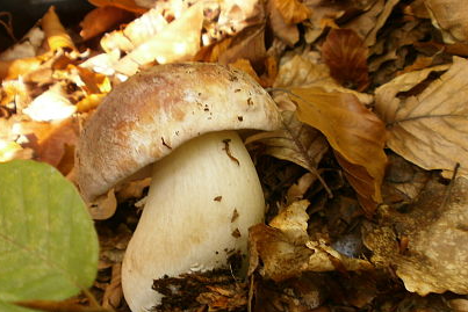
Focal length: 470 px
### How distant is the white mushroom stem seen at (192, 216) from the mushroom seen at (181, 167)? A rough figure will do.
21 mm

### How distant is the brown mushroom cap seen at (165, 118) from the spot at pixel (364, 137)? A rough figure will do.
86 mm

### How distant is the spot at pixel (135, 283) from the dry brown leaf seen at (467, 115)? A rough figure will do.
154 mm

